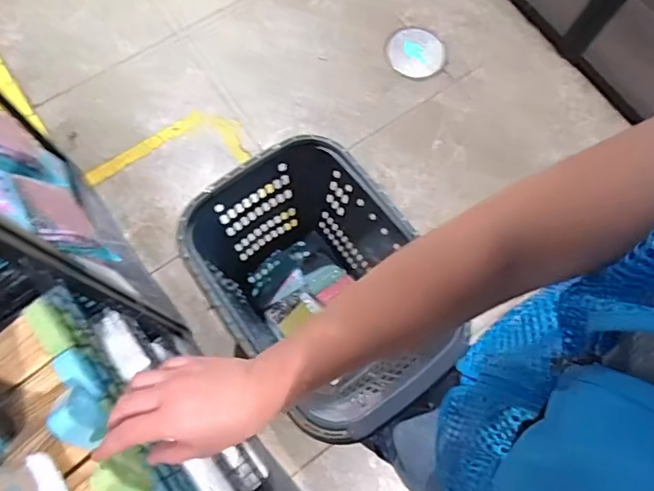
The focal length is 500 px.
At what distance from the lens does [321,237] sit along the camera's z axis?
49.32 inches

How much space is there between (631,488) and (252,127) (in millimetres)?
1393

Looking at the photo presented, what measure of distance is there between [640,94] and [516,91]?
0.333 metres

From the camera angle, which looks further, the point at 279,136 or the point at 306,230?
the point at 279,136

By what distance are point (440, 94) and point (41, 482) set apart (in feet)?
4.670

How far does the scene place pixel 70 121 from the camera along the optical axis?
144.3 centimetres

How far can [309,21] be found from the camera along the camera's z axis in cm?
161.0

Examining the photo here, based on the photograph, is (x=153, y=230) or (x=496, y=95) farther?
(x=496, y=95)

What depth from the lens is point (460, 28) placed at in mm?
1588

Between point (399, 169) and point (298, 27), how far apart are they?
59.0 cm

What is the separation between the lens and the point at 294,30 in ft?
5.196

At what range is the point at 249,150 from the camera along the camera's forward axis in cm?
147.4

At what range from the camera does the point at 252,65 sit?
1.448 metres

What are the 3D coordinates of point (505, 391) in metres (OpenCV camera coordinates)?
(0.139, 0.114, 0.387)

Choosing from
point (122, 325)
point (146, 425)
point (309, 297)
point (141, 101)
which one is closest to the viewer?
point (146, 425)

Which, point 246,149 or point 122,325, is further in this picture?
point 246,149

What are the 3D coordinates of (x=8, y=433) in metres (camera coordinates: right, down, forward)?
(-0.266, 0.157, 0.414)

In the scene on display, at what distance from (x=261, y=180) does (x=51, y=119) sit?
0.826 meters

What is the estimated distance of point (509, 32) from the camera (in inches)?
62.10

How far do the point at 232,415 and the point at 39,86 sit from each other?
5.021 ft

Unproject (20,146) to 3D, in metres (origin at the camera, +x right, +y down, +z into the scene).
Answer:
(-0.449, -0.146, 0.728)

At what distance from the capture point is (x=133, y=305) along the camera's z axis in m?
0.836

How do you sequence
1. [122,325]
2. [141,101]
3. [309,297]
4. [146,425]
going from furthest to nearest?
[141,101], [309,297], [122,325], [146,425]
